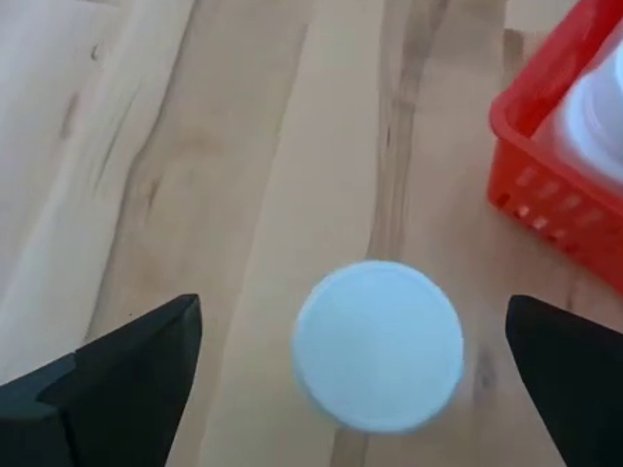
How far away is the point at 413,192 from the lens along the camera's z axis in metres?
0.18

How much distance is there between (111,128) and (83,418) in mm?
161

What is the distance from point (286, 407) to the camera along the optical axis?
0.16 metres

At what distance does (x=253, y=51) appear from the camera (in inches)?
8.10

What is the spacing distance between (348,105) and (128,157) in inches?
3.75

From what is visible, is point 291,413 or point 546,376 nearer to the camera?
point 546,376

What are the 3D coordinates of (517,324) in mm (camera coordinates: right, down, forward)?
(46, 21, 101)

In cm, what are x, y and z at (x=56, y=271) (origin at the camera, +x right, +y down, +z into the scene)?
(-9.8, 1.5, 17.5)

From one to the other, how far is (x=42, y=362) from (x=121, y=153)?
87 millimetres

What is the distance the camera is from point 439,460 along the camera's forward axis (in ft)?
0.49

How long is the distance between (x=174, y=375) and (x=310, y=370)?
2.7 cm

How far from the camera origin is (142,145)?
0.19 metres

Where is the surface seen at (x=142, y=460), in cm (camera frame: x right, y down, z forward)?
(-2.9, 4.0, 7.9)

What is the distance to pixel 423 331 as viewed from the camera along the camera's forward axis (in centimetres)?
9.3

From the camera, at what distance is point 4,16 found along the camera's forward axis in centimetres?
21.8

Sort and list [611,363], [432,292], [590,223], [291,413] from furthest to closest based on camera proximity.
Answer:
[291,413]
[590,223]
[432,292]
[611,363]

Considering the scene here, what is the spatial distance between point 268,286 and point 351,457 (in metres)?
0.07

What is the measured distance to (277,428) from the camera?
0.15 m

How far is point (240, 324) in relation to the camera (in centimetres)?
16.6

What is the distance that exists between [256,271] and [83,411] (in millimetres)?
112

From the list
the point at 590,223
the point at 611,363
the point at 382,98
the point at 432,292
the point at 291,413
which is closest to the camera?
the point at 611,363

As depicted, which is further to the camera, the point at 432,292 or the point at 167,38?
the point at 167,38

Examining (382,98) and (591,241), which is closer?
(591,241)
